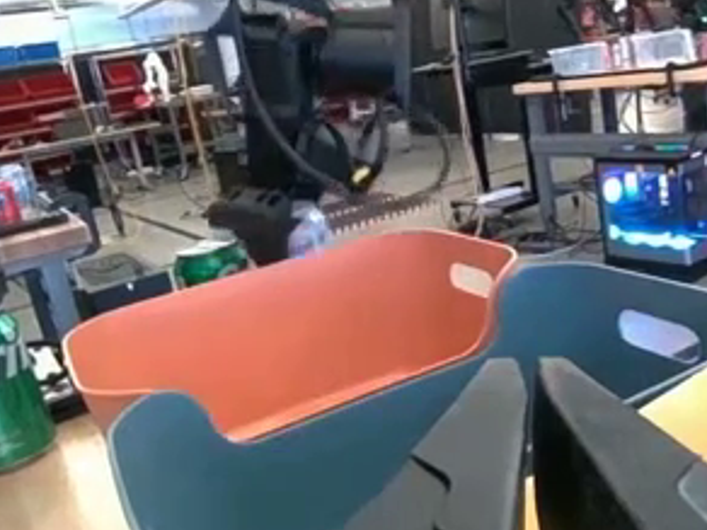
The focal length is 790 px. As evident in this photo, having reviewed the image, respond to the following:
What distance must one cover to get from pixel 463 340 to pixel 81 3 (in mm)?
5333

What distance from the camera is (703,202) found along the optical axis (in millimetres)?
3257

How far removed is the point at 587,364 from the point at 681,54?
3.28 meters

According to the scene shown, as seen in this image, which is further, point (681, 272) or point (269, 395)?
point (681, 272)

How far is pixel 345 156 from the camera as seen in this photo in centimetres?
63.3

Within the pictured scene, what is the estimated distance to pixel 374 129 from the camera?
0.64 m

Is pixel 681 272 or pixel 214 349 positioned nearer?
pixel 214 349

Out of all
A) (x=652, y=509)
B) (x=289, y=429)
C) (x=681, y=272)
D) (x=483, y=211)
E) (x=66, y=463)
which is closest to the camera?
(x=652, y=509)

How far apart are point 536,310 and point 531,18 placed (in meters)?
4.63

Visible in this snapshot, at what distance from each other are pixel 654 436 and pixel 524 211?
4.68 m

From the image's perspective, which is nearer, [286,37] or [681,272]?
[286,37]

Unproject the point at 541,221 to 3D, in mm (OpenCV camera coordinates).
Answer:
(1065, -246, 4369)

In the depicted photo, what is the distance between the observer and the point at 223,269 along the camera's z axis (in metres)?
0.71

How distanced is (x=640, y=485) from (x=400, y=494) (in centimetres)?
2.1

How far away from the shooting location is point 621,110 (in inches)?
150.23

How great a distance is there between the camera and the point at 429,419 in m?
0.43

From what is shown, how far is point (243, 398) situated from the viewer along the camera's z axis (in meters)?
0.59

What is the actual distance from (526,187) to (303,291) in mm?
4242

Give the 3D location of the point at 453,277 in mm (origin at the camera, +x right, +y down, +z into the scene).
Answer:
(81, 10, 620)

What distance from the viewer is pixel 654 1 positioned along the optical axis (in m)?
3.79

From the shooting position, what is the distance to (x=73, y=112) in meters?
5.41

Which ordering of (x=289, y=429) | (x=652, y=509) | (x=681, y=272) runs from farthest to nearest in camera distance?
(x=681, y=272) → (x=289, y=429) → (x=652, y=509)

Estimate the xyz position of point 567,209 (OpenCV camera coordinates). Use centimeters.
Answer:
(122.5, -31.7, 438.9)
